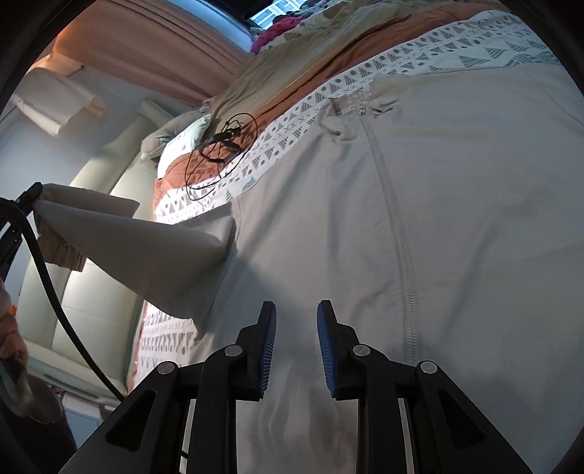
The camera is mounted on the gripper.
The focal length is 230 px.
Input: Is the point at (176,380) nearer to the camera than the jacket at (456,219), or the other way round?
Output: point at (176,380)
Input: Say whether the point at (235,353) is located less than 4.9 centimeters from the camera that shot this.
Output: No.
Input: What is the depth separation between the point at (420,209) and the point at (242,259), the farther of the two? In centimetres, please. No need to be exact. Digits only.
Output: 17
